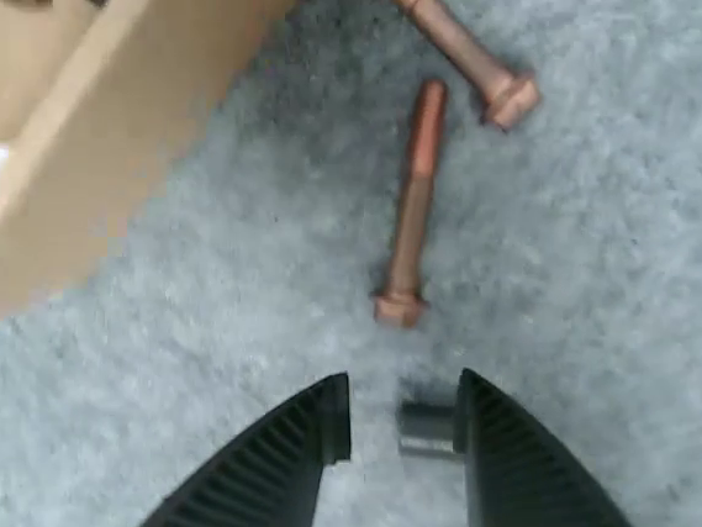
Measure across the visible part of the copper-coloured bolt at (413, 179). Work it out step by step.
Actual span ~ 7.6 cm
Opposite edges: (397, 325), (424, 80)
Apparent span = sqrt((424 - 397)**2 + (325 - 80)**2) = 246 px
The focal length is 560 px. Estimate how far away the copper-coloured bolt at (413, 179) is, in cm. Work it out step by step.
Distance = focal length * actual span / apparent span = 560 * 7.6 / 246 = 17.3 cm
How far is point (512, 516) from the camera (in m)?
0.085
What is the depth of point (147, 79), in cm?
13.6
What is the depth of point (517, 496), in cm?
9.0
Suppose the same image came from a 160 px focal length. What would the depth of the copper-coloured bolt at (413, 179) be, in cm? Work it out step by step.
Distance = focal length * actual span / apparent span = 160 * 7.6 / 246 = 4.9 cm
